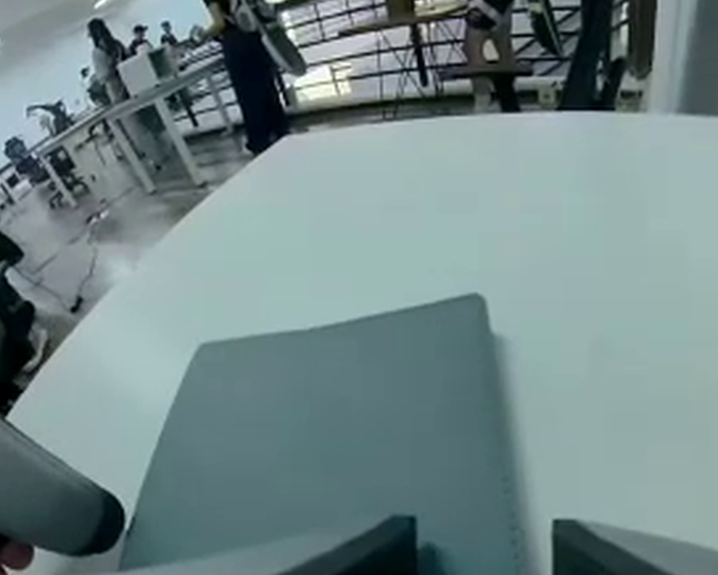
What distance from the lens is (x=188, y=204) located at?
3113mm

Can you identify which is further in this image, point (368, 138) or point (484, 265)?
point (368, 138)

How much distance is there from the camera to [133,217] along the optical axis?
133.62 inches

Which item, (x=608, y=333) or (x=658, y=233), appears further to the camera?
(x=658, y=233)

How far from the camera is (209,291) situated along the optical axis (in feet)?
0.95

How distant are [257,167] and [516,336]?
39.7 centimetres

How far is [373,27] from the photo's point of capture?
7.810 feet

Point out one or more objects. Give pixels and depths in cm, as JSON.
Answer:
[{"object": "notebook", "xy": [333, 423], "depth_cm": 15.9}]

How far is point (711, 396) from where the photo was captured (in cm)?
11.0

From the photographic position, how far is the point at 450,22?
2.70 meters

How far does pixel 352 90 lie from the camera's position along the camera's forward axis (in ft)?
11.15

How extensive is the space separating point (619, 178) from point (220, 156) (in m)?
3.97

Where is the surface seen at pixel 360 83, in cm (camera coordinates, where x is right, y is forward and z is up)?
(-5.2, 334.6, 175.3)

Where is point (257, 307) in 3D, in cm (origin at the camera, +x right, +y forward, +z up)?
(-6.3, 25.5, -1.2)

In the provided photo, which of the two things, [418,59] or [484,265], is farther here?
[418,59]

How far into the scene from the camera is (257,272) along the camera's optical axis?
0.29m

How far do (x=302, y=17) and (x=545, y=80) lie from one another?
7.175 ft

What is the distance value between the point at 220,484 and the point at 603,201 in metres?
0.26
